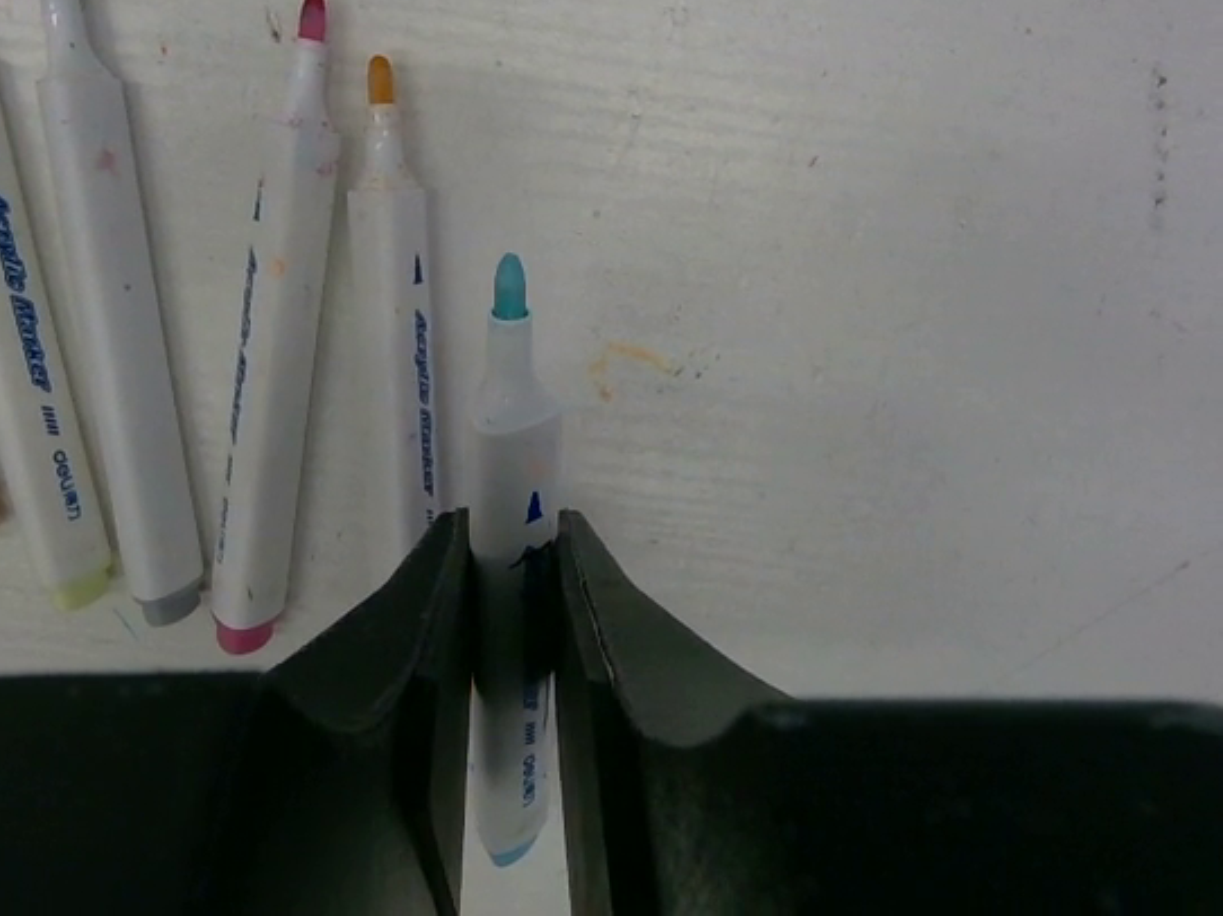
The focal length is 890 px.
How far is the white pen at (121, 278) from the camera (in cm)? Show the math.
Actual span ~ 1.2 cm
Endpoints: (72, 287), (152, 274)
Apparent span = sqrt((152 - 72)**2 + (287 - 274)**2) = 81 px
Distance = focal length * actual span / apparent span = 890 * 1.2 / 81 = 13.2 cm
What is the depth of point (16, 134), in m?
0.140
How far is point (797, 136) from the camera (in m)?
0.152
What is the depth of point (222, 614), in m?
0.156
